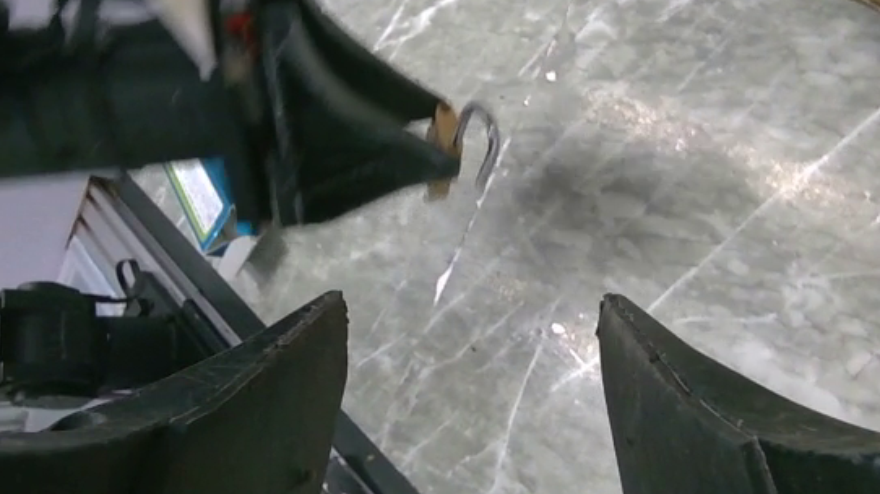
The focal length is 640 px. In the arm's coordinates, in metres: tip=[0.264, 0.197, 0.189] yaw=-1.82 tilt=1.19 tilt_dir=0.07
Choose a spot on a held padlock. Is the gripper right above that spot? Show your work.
Held padlock: at (445, 121)
Going straight down, the gripper lands at: (732, 332)
Error right in the image ~ -0.109 m
Error up in the image ~ 0.102 m
Image right, in the arm's axes = (cos(yaw), sin(yaw)) = (cos(-1.82), sin(-1.82)) = (-0.247, -0.969)
Image up, in the arm's axes = (-sin(yaw), cos(yaw)) = (0.969, -0.247)
Move = error right * image right + error up * image up = -0.109 * (-0.247, -0.969) + 0.102 * (0.969, -0.247) = (0.126, 0.080) m
Target = tip + move = (0.264, 0.197) + (0.126, 0.080) = (0.390, 0.277) m
Distance to move = sqrt(0.126**2 + 0.080**2) = 0.149 m
Lined up (within 0.02 m)? 0.149 >= 0.02, so no
